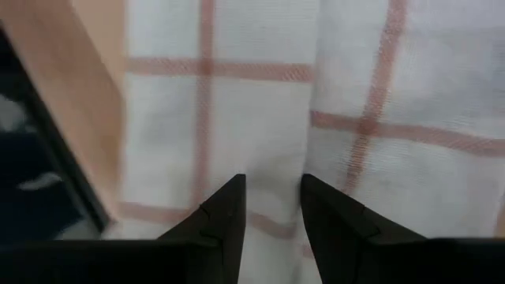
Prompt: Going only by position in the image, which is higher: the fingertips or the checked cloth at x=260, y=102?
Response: the checked cloth at x=260, y=102

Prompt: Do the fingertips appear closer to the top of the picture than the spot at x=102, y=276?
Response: yes

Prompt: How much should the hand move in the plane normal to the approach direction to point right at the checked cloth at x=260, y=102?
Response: left 0.007 meters and up 0.033 meters

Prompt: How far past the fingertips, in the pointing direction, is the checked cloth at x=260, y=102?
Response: 0.016 meters

